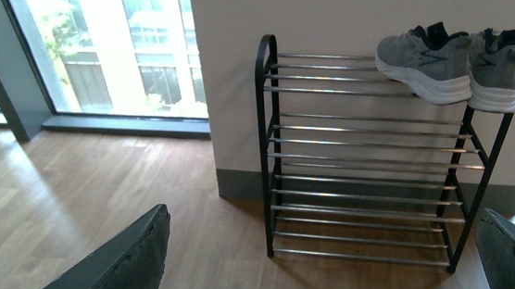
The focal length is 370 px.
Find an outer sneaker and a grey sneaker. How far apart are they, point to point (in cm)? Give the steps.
Outer sneaker: pixel (495, 54), depth ≈ 56.3 cm
Grey sneaker: pixel (427, 60), depth ≈ 61.6 cm
Difference in the image plane ≈ 8.5 cm
Depth difference = 61.6 − 56.3 = 5.3 cm
Distance = √(difference in the image plane² + depth difference²) = √(8.5² + 5.3²) = 10.0 cm
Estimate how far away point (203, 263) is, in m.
0.98
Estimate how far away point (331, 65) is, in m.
0.88
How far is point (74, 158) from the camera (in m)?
1.37
